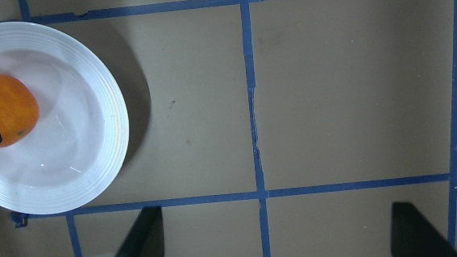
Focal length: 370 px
### What lateral offset do the fingertips have to make up to be aligned with the white round plate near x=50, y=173? Use millimeters. Leave out the unit. Use signs: + is right.
-245

